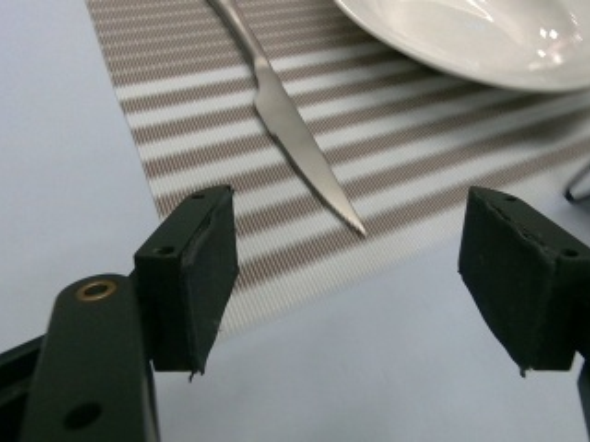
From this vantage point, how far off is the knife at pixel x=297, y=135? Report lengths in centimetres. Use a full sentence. The distance from the camera to the knife at pixel x=297, y=135 is 21.1cm.
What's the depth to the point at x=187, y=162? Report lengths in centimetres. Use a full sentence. In this image, the depth of the point at x=187, y=162 is roughly 19.5cm.
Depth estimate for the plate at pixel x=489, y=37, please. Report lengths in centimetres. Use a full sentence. The camera sees the plate at pixel x=489, y=37 at a depth of 27.3cm.
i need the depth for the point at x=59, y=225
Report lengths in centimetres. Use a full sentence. The point at x=59, y=225 sits 17.1cm from the camera.
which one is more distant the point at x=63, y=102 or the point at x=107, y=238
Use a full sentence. Comparing the point at x=107, y=238 and the point at x=63, y=102, the more distant object is the point at x=63, y=102.
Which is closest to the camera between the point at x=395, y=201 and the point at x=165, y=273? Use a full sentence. Out of the point at x=395, y=201 and the point at x=165, y=273, closest to the camera is the point at x=165, y=273.
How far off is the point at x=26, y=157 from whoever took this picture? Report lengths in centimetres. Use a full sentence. Along the camera's viewing axis, the point at x=26, y=157 is 19.0cm out.
